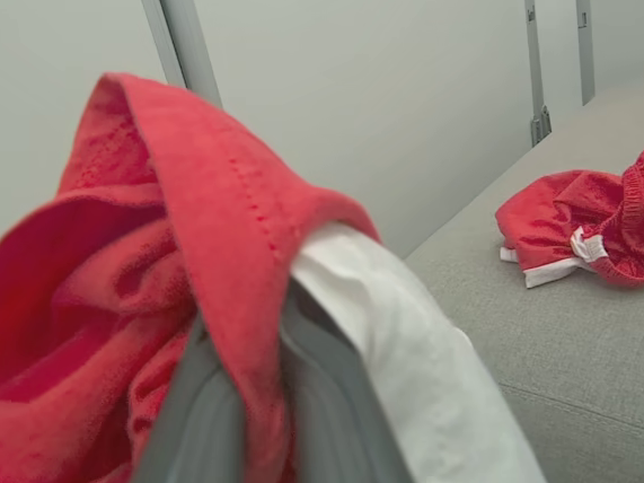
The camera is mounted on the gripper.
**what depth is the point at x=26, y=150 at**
56.7 centimeters

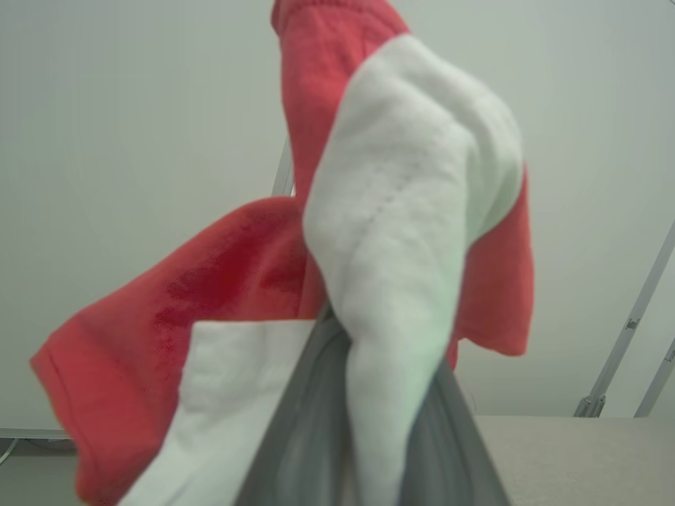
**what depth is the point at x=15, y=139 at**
49.1 centimeters

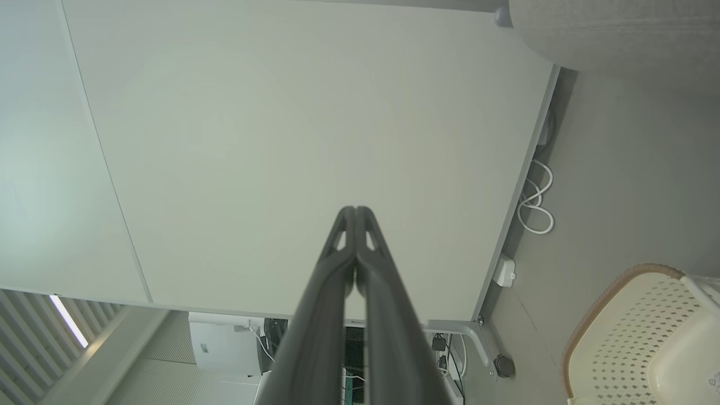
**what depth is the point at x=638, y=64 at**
20.9 centimeters

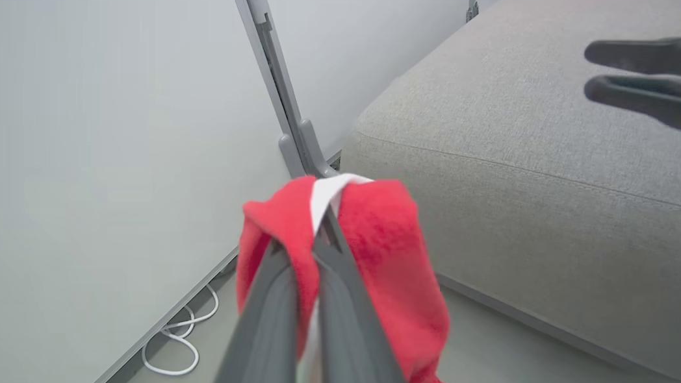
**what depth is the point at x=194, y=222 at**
63.5 centimeters

